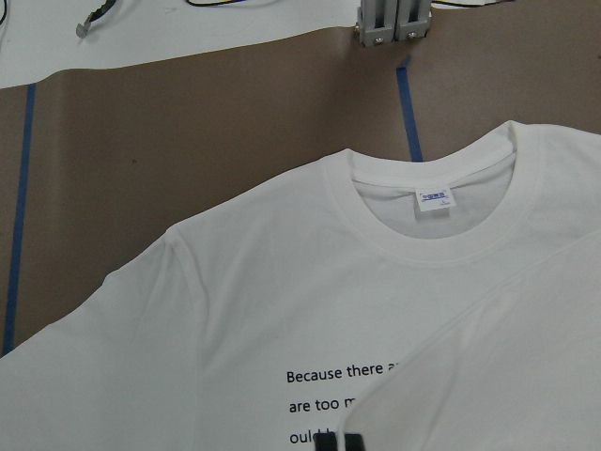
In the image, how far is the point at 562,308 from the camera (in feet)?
1.098

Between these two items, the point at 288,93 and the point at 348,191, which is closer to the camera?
the point at 348,191

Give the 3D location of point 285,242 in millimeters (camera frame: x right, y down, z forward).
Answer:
(-14, 17, 395)

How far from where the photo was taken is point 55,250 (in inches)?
16.64

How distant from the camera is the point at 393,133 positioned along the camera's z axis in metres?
0.413

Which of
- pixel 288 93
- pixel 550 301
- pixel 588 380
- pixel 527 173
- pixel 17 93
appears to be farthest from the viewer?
pixel 17 93

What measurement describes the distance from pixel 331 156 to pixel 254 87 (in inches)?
4.49

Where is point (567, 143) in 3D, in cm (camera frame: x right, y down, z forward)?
(23.8, -7.2, 38.8)

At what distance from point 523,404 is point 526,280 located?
0.320 ft

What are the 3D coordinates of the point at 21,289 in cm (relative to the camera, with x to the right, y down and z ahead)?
(-26.9, 6.3, 41.5)

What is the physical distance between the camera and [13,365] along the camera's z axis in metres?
0.394

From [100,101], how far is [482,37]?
40.1 cm

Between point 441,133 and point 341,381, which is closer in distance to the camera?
point 341,381

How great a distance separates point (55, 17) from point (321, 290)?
0.597 m

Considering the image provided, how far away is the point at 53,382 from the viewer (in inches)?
15.15

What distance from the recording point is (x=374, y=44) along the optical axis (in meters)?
0.435

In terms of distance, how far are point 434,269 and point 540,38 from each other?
10.06 inches

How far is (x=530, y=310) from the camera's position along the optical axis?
33.4cm

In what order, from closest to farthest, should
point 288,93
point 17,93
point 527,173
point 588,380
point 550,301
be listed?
point 588,380 < point 550,301 < point 527,173 < point 288,93 < point 17,93

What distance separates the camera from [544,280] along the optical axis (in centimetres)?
35.0

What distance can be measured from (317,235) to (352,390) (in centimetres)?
13.4

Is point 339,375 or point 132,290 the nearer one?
point 339,375

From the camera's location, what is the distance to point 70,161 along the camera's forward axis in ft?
1.476
